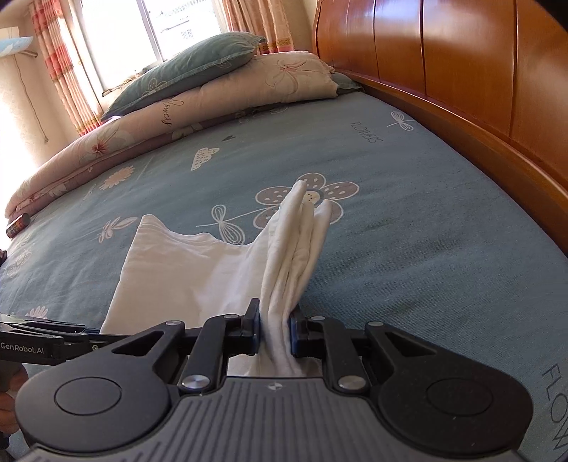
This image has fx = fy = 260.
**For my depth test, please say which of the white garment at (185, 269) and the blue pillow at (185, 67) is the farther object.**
blue pillow

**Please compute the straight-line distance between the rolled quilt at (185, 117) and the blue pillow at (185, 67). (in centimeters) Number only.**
21.2

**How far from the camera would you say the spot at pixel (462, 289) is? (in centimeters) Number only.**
20.4

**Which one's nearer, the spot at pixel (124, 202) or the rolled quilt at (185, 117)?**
spot at pixel (124, 202)

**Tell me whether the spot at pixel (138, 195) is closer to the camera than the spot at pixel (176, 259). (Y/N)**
N

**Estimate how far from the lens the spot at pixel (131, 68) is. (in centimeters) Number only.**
190.6

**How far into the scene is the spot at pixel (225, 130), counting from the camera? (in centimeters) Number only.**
76.2

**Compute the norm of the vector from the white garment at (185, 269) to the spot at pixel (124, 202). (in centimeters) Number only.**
49.8

